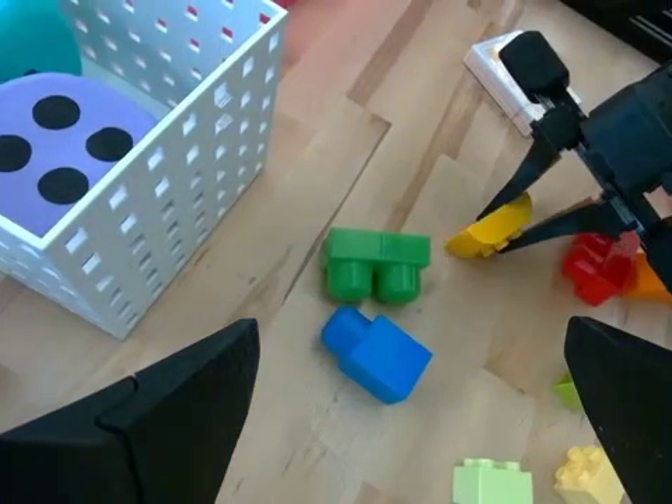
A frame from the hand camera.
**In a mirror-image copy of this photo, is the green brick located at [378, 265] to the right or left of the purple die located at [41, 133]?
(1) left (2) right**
(1)

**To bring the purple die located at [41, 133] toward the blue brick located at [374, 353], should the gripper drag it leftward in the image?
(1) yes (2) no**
(2)

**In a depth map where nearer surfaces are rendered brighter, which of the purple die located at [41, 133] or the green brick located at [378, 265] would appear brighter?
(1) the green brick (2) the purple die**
(2)

